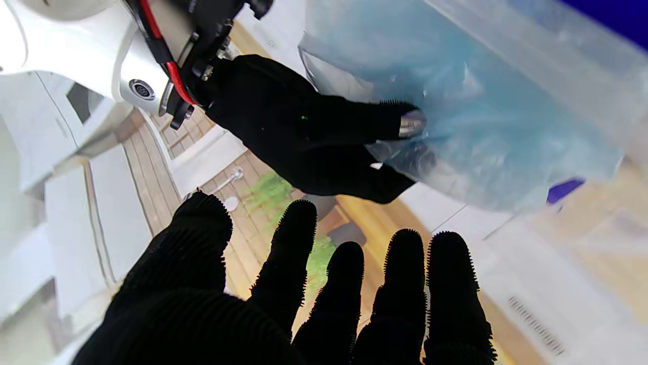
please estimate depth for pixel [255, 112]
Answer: about 158 millimeters
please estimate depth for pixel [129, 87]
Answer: about 146 millimeters
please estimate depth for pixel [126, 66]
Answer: about 137 millimeters
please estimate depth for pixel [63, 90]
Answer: about 790 millimeters
